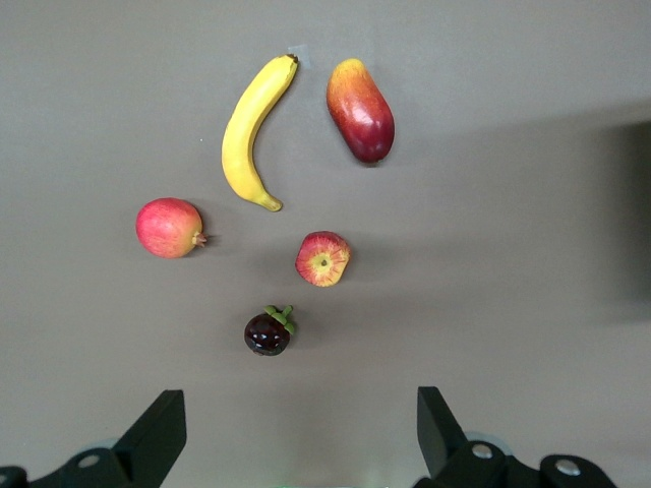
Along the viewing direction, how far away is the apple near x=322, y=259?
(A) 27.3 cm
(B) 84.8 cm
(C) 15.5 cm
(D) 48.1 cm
D
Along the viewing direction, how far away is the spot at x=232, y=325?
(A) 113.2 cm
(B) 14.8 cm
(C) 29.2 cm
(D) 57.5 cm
D
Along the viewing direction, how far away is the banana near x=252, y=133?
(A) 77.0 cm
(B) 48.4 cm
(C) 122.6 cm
B
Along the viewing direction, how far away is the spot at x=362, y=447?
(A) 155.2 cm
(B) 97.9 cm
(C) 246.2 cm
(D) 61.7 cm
D
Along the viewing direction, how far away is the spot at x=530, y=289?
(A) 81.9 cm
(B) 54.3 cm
B
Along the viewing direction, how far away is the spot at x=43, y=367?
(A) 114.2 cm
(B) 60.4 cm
B
